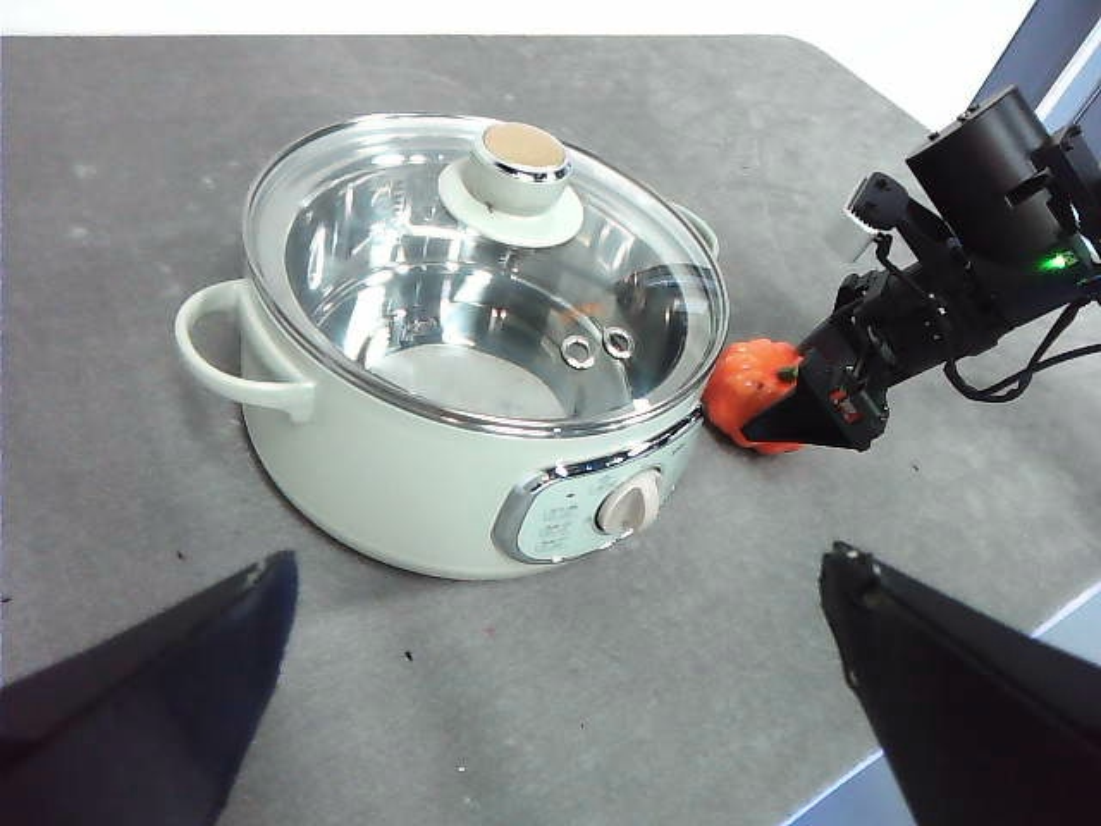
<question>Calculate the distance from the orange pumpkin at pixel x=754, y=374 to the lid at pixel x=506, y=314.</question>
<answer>16.6 cm</answer>
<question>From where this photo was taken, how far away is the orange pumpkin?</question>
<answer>50.6 cm</answer>
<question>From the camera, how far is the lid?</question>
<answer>51.1 cm</answer>
